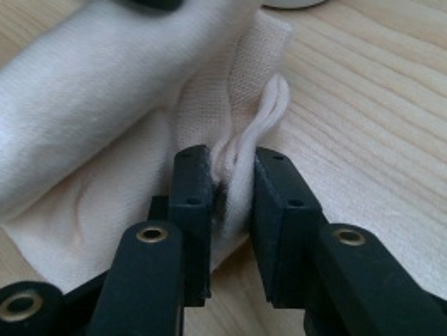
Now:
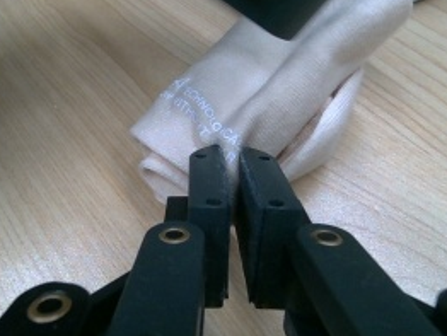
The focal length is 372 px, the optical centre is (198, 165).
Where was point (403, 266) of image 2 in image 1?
hidden
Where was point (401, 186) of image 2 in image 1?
hidden
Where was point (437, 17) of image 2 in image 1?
[347, 16]
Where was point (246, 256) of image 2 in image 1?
on the gripper
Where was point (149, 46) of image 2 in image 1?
hidden
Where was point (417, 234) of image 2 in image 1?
hidden
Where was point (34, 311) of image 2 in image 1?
on the gripper
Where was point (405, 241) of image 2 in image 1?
hidden
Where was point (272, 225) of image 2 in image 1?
on the gripper
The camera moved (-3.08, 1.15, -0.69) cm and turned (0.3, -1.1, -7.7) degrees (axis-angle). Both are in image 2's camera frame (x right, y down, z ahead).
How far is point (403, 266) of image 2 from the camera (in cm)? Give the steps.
Same point in image 1: hidden, so can't triangulate
Estimated depth ~ 10.6 cm
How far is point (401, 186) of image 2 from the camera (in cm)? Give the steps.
Same point in image 1: hidden, so can't triangulate
Estimated depth ~ 11.9 cm
